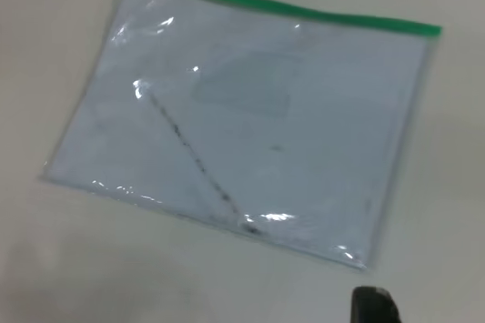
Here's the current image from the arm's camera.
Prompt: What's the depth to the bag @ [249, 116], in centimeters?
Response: 49.7 centimeters.

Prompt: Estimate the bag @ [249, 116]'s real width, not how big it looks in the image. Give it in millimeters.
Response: 305 millimeters.

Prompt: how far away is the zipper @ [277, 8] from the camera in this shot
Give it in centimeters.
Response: 53.4 centimeters.

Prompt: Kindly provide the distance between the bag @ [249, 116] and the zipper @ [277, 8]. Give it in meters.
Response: 0.116 meters.

